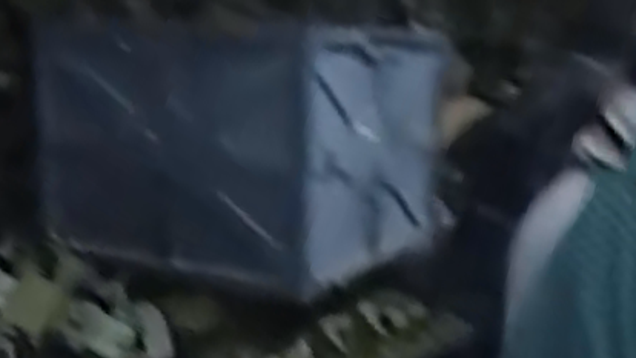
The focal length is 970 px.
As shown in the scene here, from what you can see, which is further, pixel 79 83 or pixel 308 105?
pixel 79 83

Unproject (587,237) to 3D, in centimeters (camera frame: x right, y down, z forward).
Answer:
(30.8, 6.6, 114.4)

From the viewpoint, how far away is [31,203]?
138.1cm

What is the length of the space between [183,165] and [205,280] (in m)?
0.157

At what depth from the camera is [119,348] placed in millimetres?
969

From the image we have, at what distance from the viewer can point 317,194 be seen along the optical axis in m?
1.155

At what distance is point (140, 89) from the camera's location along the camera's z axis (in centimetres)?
123.0

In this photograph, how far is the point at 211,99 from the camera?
1.210 m

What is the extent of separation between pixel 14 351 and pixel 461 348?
62.6 cm

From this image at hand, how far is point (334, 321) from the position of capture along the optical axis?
1281 mm

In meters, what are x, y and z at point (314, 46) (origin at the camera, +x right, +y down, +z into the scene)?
(-0.005, -0.153, 1.119)

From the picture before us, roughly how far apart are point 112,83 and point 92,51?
0.059 metres

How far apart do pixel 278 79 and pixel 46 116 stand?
15.33 inches

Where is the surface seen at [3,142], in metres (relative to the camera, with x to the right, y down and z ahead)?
(-0.468, -0.054, 1.407)

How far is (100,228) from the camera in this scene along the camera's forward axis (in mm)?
1315

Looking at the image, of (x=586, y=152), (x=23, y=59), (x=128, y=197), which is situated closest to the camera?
(x=586, y=152)

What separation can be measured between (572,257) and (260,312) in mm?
385

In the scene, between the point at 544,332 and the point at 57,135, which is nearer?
the point at 544,332

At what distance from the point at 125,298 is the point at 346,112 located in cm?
34.8

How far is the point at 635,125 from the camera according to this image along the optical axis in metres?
1.082

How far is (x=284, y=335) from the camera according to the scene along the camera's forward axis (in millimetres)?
1234

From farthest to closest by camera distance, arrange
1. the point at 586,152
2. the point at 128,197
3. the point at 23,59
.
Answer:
1. the point at 23,59
2. the point at 128,197
3. the point at 586,152

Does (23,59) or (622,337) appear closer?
(622,337)
